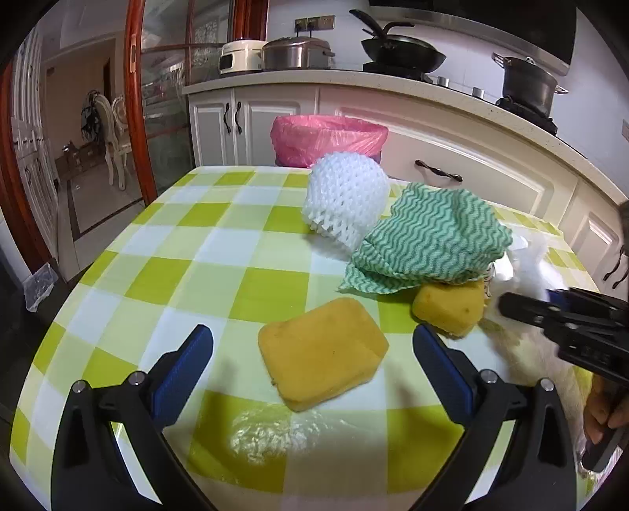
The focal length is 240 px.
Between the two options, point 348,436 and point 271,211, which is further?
point 271,211

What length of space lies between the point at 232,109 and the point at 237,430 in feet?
3.249

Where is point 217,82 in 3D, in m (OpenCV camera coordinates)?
(-0.381, -0.696, 0.716)

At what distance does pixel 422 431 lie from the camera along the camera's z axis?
4.33 inches

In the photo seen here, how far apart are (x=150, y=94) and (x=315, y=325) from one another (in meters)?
1.402

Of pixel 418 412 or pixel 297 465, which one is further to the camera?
pixel 418 412

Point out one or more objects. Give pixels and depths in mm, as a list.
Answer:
- flat yellow rectangular sponge (323, 354): 122 mm
- checked tabletop (164, 252): 222 mm

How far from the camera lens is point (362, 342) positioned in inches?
5.08

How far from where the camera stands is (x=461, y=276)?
159mm

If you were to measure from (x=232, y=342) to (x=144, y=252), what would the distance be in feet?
0.521

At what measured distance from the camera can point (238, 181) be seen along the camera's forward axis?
35.8 centimetres

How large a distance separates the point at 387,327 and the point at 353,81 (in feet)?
1.932

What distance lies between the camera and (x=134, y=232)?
0.246 metres

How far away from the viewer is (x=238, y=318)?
0.559 feet

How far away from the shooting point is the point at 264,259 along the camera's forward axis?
22.2cm

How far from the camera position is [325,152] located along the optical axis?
406mm

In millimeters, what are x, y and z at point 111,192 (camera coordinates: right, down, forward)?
(-2049, -679, 1753)

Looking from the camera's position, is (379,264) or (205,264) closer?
(379,264)
